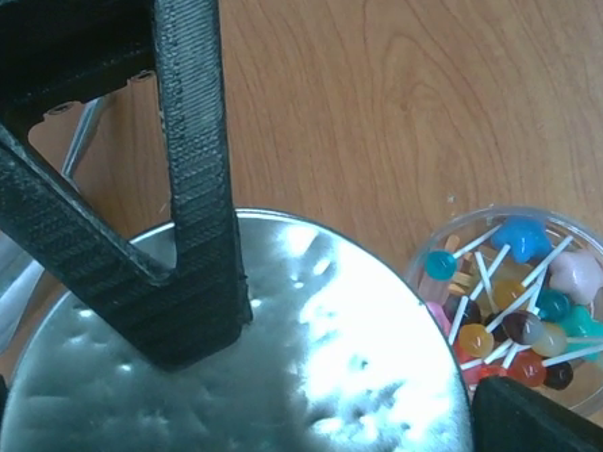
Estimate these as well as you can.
- the round silver lid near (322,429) lateral side relative to the gripper: right
- the round silver lid z distance from camera: 9.0 centimeters
